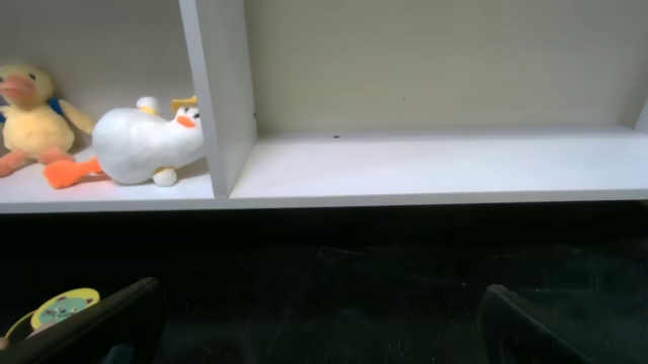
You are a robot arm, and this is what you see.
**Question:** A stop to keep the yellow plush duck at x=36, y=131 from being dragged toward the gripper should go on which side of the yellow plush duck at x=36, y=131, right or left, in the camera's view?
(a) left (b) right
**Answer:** b

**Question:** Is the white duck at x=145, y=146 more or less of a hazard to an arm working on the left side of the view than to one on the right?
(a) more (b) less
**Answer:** a

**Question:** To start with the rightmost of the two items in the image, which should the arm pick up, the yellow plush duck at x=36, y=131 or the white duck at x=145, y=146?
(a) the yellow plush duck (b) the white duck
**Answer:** b

